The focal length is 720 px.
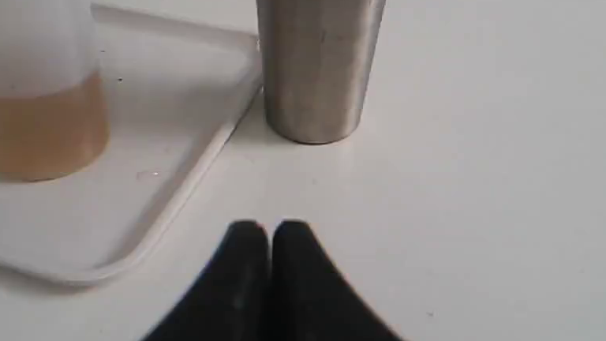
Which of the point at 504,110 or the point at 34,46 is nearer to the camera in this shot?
the point at 34,46

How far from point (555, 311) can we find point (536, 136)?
0.460 feet

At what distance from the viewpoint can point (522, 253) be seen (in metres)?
0.378

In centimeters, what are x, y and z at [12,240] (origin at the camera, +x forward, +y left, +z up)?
(36.4, 14.7, -3.5)

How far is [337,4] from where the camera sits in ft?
1.206

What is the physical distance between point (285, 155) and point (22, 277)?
160mm

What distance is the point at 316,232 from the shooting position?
0.381m

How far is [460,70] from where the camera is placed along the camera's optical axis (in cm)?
51.5

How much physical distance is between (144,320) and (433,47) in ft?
1.030

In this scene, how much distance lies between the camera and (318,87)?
1.339ft

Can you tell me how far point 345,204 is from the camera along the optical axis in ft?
1.312

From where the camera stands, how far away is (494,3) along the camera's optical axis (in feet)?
1.981

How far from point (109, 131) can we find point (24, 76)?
84 millimetres

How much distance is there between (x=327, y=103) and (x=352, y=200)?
0.059m

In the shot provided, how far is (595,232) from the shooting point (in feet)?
1.289

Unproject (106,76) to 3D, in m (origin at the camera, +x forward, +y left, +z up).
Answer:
(0.486, 0.135, 0.065)

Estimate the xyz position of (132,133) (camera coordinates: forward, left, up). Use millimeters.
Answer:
(437, 105, 22)

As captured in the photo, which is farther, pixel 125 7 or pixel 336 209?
pixel 125 7

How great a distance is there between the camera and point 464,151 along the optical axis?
0.442m

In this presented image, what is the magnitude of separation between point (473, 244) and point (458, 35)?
227 mm

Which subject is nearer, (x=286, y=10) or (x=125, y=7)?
(x=286, y=10)
